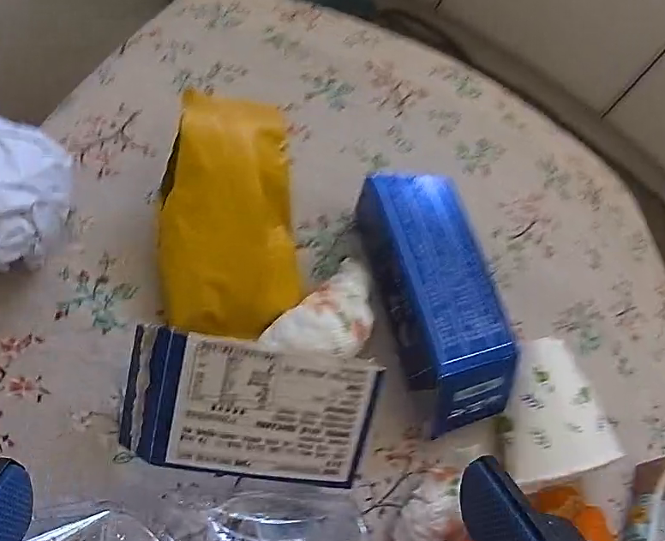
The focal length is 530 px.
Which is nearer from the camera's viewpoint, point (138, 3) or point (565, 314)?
point (565, 314)

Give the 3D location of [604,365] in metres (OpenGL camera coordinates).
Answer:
(0.201, -0.064, -0.347)

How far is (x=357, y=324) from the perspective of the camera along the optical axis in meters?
0.248

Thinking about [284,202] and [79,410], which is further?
[284,202]

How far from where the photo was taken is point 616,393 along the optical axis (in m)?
0.341

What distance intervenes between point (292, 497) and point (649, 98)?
105.3 centimetres

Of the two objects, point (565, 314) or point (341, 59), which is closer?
point (565, 314)

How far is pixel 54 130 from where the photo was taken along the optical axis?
269mm

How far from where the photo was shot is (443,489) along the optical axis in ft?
0.756

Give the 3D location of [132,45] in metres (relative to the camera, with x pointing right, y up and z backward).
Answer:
(-0.133, 0.160, -0.328)

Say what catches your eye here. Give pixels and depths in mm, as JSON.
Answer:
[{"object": "yellow pouch", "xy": [229, 222], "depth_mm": 241}, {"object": "torn blue-and-white carton", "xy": [250, 411], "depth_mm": 204}]

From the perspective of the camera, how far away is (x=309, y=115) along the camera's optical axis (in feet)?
1.115

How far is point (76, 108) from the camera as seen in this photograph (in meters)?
0.282

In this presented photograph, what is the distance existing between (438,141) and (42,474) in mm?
322

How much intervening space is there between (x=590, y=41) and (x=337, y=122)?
2.560 feet

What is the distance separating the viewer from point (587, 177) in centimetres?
43.7

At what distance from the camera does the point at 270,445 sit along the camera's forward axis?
20.8cm

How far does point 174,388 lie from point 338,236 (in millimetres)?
141
